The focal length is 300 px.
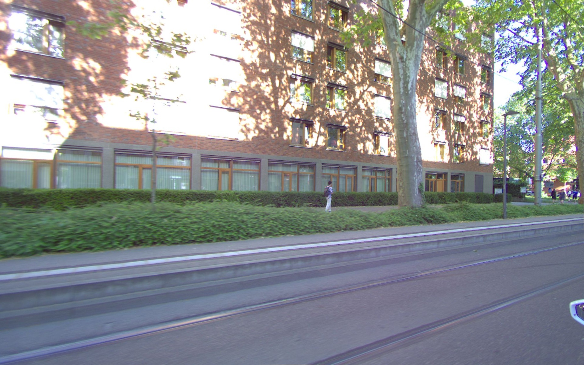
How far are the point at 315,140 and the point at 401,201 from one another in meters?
12.1

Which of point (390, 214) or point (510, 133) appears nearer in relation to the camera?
point (390, 214)

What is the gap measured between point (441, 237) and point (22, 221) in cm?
897

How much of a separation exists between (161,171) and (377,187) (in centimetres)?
1774

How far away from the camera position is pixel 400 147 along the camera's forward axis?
10.9 m

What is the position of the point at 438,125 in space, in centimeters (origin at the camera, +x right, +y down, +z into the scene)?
(1465, -579, 3037)

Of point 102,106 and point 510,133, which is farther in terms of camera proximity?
point 510,133

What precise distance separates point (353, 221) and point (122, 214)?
6.10 m

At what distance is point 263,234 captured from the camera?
751cm

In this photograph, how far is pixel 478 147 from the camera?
112 ft

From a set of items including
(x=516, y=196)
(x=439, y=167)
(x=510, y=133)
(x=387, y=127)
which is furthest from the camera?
(x=510, y=133)

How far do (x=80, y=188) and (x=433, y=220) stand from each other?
1489cm

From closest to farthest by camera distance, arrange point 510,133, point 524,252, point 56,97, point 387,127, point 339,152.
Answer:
point 524,252 → point 56,97 → point 339,152 → point 387,127 → point 510,133

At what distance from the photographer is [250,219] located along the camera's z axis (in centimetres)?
744

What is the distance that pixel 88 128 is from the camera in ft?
49.8

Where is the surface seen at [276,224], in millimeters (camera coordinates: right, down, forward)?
(-448, 998, 7737)

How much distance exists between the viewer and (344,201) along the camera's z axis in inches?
857

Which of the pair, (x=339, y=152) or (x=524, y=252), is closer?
(x=524, y=252)

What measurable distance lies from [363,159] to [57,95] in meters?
20.2

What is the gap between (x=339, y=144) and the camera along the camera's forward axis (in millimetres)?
24170

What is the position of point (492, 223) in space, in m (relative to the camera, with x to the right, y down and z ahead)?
(6.67, 1.26, 10.08)

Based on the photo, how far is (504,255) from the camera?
22.5 ft

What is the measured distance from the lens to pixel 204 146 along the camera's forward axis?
18.2 meters
